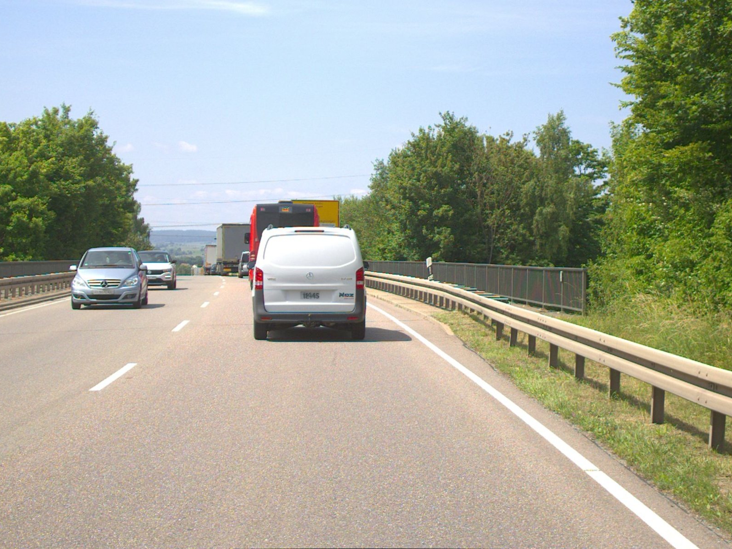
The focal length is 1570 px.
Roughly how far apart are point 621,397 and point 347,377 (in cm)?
417

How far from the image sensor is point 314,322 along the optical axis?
25438 millimetres

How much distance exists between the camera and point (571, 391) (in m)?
15.5

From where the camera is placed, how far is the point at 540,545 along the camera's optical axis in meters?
8.11

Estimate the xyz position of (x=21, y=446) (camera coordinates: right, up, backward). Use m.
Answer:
(-2.63, -1.30, -11.95)

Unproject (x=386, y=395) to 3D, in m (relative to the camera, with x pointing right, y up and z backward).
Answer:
(0.22, -1.25, -16.31)

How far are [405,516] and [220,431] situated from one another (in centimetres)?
440

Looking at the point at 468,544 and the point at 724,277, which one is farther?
the point at 724,277

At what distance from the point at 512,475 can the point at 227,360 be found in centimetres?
1097

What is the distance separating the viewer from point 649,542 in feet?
26.9

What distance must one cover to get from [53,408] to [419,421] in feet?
11.6

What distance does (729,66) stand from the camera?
2111 cm

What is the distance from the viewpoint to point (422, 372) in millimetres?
19392

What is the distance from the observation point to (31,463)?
11.0 m

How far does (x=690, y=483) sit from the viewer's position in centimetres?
984

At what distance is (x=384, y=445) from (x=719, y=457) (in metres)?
2.52

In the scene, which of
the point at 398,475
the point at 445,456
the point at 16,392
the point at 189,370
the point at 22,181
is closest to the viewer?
the point at 398,475

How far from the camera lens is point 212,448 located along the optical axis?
11.9m

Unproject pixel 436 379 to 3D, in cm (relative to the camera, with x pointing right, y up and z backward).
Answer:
(83, -122, -1828)

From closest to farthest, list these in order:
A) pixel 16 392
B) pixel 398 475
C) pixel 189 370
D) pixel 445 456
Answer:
pixel 398 475 → pixel 445 456 → pixel 16 392 → pixel 189 370

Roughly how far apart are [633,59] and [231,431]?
1834 cm

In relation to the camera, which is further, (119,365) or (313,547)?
(119,365)

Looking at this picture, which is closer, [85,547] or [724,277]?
[85,547]
